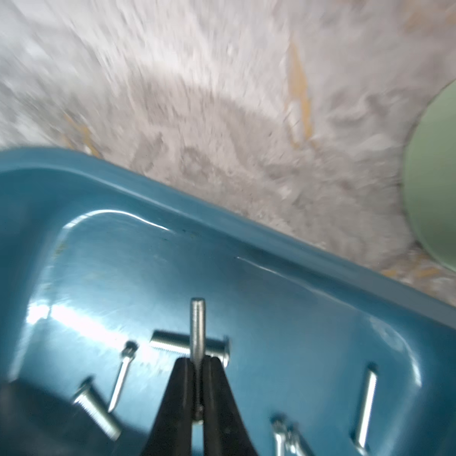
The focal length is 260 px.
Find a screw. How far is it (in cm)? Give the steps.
Position in the image: (129, 352)
Edges: (107, 410), (132, 342)
Apparent size = sqrt((132 - 107)**2 + (410 - 342)**2) = 72 px
Real size ~ 3.8 cm
Distance from the camera = focal length * real size / apparent size = 260 * 3.8 / 72 = 13.7 cm
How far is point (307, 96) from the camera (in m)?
0.134
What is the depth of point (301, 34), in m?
0.131
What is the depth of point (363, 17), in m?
0.131
